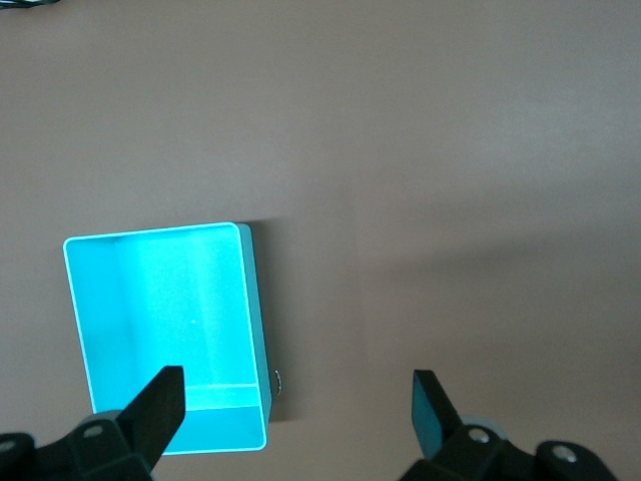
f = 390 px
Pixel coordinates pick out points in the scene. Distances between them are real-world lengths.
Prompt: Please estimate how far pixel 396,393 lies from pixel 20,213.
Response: around 26.4 inches

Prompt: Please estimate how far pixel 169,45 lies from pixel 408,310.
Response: around 21.3 inches

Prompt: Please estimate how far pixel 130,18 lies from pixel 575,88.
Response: around 26.1 inches

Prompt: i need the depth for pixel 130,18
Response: around 22.5 inches

